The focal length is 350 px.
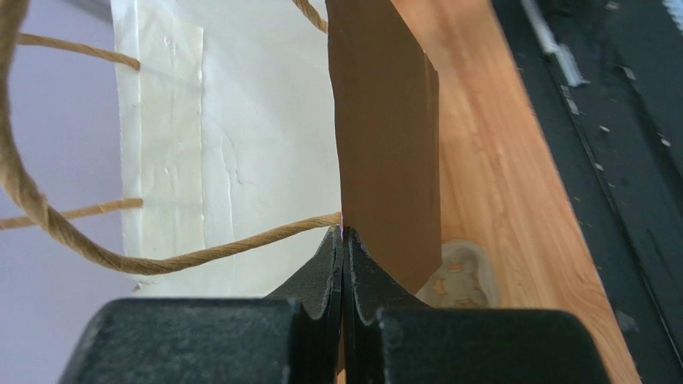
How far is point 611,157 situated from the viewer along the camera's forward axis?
1.295 ft

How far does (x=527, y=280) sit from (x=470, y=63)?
31.7cm

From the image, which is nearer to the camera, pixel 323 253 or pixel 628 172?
pixel 323 253

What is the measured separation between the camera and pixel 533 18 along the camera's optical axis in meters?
0.472

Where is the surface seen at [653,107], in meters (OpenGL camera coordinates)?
(0.340, 0.097, -0.379)

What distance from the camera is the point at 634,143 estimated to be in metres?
0.384

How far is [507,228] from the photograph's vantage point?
0.446m

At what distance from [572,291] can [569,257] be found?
0.039 m

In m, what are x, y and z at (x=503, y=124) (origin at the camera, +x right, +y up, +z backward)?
(0.215, 0.097, -0.471)

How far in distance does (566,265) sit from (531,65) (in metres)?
0.265

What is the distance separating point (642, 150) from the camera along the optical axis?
37.8 centimetres

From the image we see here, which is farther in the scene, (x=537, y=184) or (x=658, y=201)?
(x=537, y=184)

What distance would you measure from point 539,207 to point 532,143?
85mm

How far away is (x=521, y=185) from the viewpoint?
1.462 ft

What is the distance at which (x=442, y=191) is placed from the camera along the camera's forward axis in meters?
0.503

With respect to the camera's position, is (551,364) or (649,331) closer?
(551,364)

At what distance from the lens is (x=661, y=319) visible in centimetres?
35.0

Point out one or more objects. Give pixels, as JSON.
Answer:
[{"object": "twine handle", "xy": [200, 256]}]
